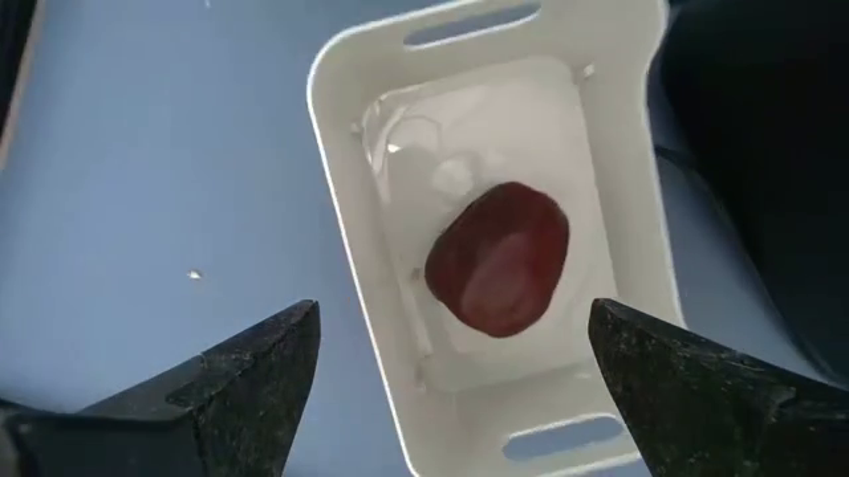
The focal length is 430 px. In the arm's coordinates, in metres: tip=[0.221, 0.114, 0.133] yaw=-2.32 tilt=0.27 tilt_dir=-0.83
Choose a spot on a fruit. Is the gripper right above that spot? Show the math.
Fruit: at (500, 259)
Going straight down, the gripper lands at: (445, 265)
Error right in the picture ≈ 0.024 m
Error up in the picture ≈ 0.005 m
Picture right, in the arm's axes = (cos(yaw), sin(yaw)) = (cos(-2.32), sin(-2.32)) = (-0.681, -0.732)
Picture up, in the arm's axes = (-sin(yaw), cos(yaw)) = (0.732, -0.681)
Move = error right × picture right + error up × picture up = 0.024 × (-0.681, -0.732) + 0.005 × (0.732, -0.681) = (-0.013, -0.021) m
Goal = tip + move = (0.221, 0.114) + (-0.013, -0.021) = (0.208, 0.093) m
Distance to move = √((-0.013)² + (-0.021)²) = 0.025 m
Lined up (within 0.02 m)? 0.025 ≥ 0.02, so no
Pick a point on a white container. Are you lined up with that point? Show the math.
White container: at (348, 92)
Going straight down, the gripper lands at: (445, 265)
Error right in the picture ≈ -0.044 m
Error up in the picture ≈ 0.082 m
Picture right, in the arm's axes = (cos(yaw), sin(yaw)) = (cos(-2.32), sin(-2.32)) = (-0.681, -0.732)
Picture up, in the arm's axes = (-sin(yaw), cos(yaw)) = (0.732, -0.681)
Move = error right × picture right + error up × picture up = -0.044 × (-0.681, -0.732) + 0.082 × (0.732, -0.681) = (0.090, -0.024) m
Goal = tip + move = (0.221, 0.114) + (0.090, -0.024) = (0.311, 0.090) m
Distance to move = √(0.090² + (-0.024)²) = 0.093 m
Lined up (within 0.02 m)? 0.093 ≥ 0.02, so no
